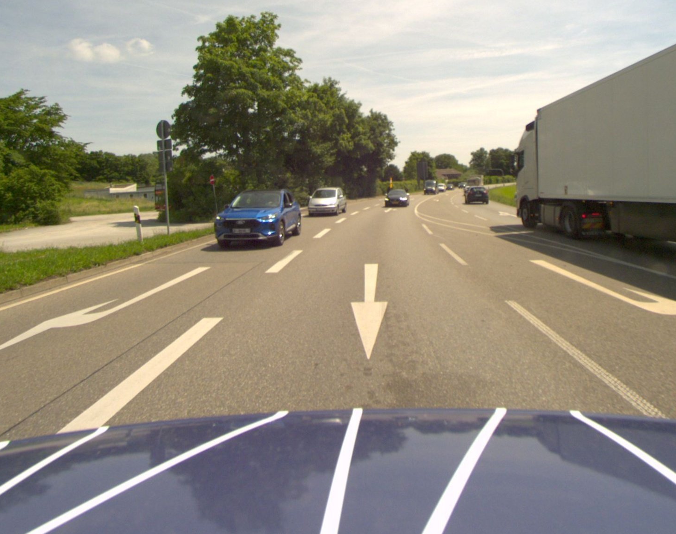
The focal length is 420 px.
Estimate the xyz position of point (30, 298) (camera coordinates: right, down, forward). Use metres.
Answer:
(-5.00, 0.47, 7.37)

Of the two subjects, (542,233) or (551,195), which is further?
(542,233)

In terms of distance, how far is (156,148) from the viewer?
13.2 m

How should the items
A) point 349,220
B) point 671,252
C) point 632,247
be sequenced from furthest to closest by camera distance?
point 349,220
point 632,247
point 671,252

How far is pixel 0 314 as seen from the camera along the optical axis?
676 cm

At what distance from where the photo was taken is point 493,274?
25.5 feet

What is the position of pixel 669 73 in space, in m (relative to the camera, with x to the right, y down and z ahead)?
(6.02, -3.46, 6.93)

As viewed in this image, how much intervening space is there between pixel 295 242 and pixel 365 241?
229cm

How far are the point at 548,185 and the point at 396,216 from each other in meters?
10.6

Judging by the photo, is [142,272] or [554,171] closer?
[142,272]

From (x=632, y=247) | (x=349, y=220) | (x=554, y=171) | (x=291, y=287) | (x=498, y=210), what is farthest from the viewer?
(x=498, y=210)

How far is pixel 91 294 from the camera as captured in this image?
25.6ft

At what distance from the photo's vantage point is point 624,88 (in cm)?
824

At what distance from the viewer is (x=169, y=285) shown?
27.2ft

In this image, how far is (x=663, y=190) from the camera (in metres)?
7.50

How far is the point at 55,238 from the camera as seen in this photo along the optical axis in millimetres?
20403

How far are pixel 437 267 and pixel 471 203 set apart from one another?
2723 centimetres

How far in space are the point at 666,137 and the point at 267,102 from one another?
2321 cm

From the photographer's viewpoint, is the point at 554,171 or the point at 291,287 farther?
the point at 554,171

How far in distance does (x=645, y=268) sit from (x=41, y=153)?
3889cm

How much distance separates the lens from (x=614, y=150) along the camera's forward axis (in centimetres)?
883

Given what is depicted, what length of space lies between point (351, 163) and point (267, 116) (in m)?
24.0

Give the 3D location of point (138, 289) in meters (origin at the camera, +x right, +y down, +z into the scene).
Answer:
(-3.60, 0.37, 8.05)
